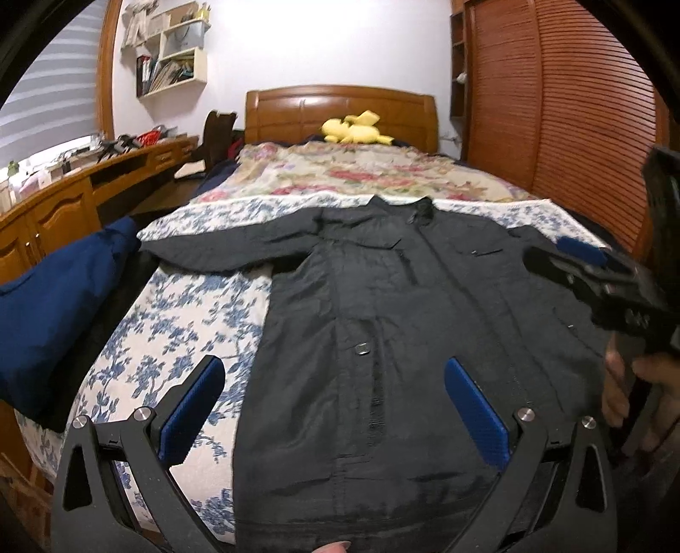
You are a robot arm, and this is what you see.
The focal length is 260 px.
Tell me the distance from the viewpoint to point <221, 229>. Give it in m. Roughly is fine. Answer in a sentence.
In this image, the depth of point <221, 229> is roughly 0.49 m.
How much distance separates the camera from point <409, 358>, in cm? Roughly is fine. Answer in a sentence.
The depth of point <409, 358> is 23 cm.
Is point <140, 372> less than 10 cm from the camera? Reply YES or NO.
NO
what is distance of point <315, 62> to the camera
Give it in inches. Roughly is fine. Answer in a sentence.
The depth of point <315, 62> is 54 in.
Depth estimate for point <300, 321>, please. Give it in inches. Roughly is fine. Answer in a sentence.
The camera is separated from point <300, 321> by 11 in.
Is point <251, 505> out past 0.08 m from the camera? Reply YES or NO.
YES
